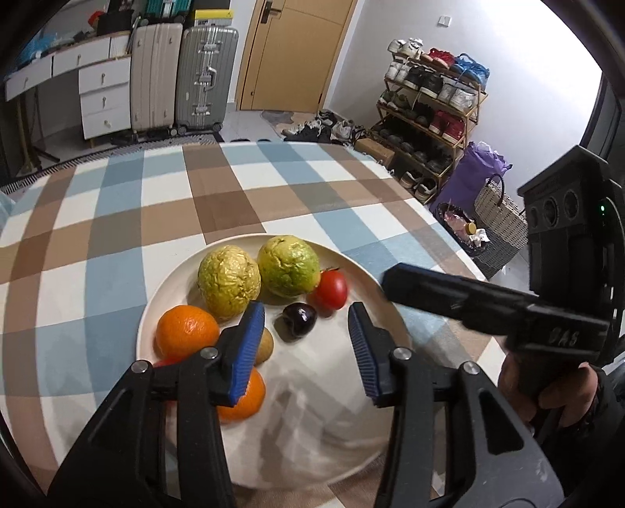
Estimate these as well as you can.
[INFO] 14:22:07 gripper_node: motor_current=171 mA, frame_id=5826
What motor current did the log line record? 171 mA
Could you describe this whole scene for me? A gripper with two black fingers and blue pads reaches over a table with a checked cloth, where a pale plate holds several colourful round fruits. A hand holds a black device on the right. Behind the table are suitcases, a white desk with drawers, a door and a rack full of footwear.
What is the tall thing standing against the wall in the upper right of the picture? A shoe rack
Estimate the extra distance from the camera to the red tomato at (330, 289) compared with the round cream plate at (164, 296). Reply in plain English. From the camera, the red tomato at (330, 289) is more distant than the round cream plate at (164, 296) by 0.047 m.
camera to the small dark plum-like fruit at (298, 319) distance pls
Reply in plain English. From the look of it, the small dark plum-like fruit at (298, 319) is 0.182 m from the camera.
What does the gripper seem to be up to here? Picking up fruit from a plate
